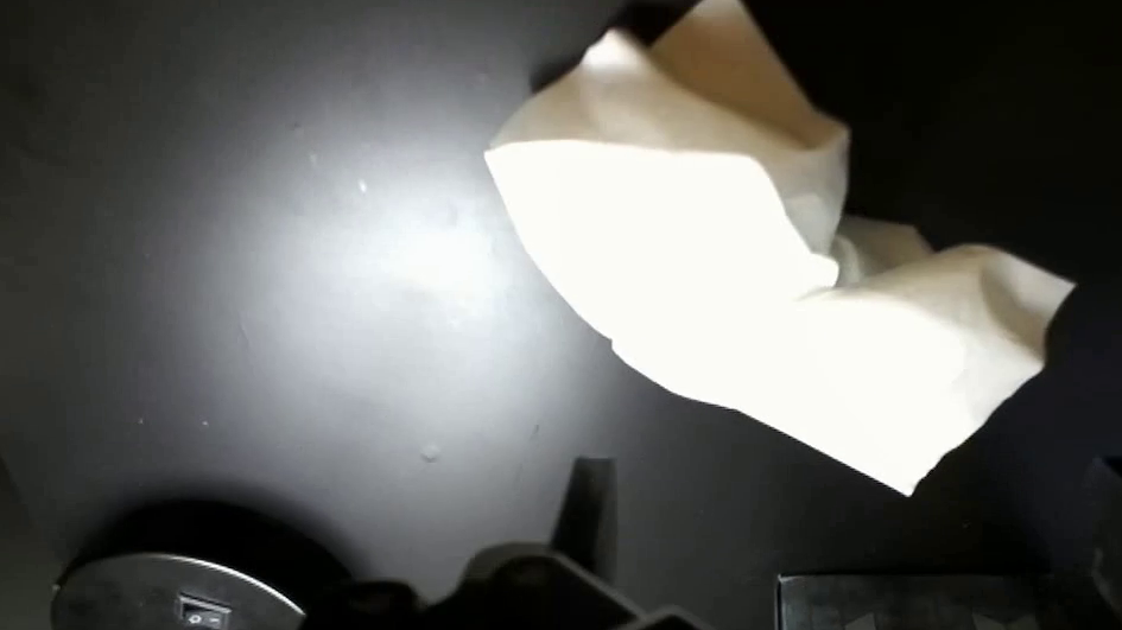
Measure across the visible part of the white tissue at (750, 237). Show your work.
Physical size ≈ 15.8 cm
Edges: (566, 75), (971, 432)
Apparent size = sqrt((971 - 566)^2 + (432 - 75)^2) = 540 px
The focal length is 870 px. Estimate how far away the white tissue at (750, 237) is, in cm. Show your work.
Distance = focal length * physical size / apparent size = 870 * 15.8 / 540 = 25.5 cm
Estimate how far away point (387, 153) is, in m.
0.269
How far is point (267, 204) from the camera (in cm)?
28.0
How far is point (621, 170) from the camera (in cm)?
22.8
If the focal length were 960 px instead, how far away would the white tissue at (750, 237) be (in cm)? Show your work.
Distance = focal length * physical size / apparent size = 960 * 15.8 / 540 = 28.1 cm
